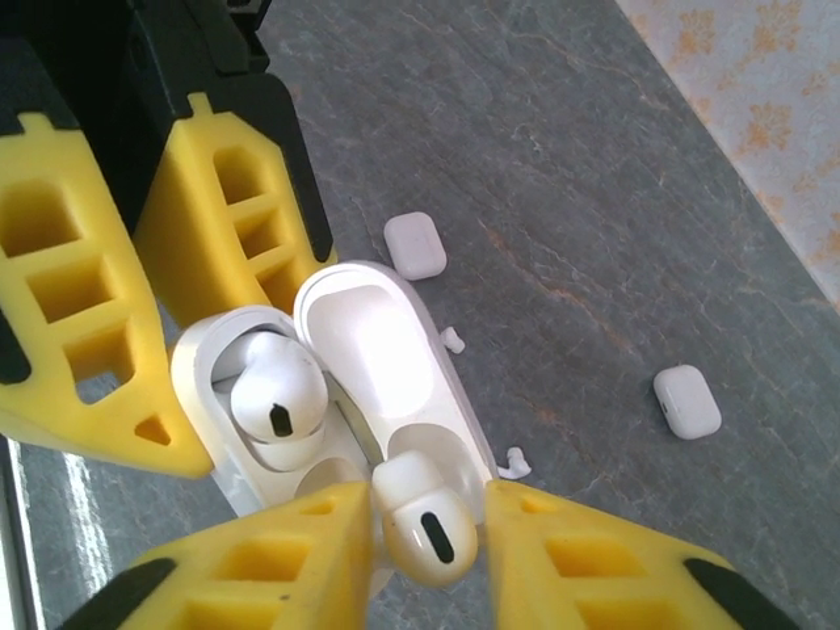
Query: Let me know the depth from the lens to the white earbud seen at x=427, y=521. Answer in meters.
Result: Looks like 0.085m.
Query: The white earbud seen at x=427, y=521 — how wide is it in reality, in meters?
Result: Close to 0.015m.
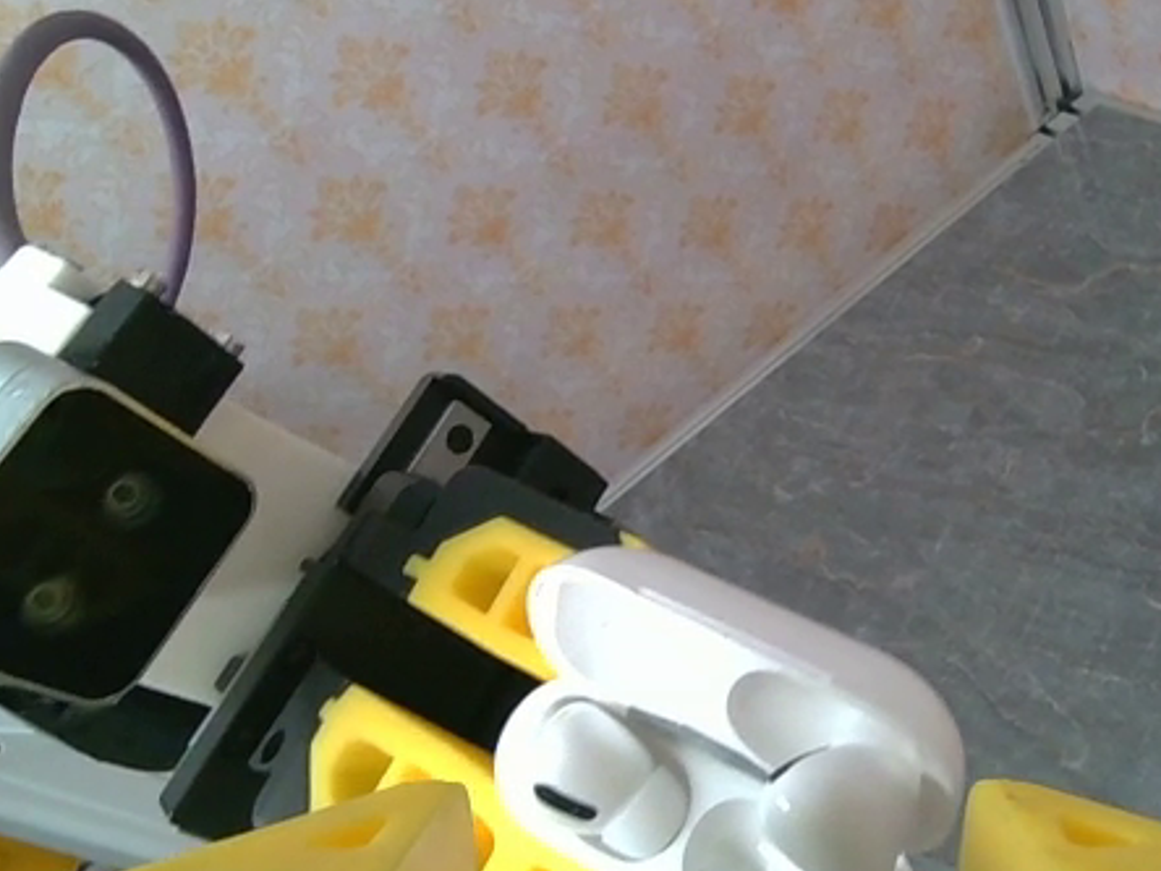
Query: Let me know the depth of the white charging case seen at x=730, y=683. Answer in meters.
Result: Looks like 0.121m.
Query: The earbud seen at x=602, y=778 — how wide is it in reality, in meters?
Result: Close to 0.013m.
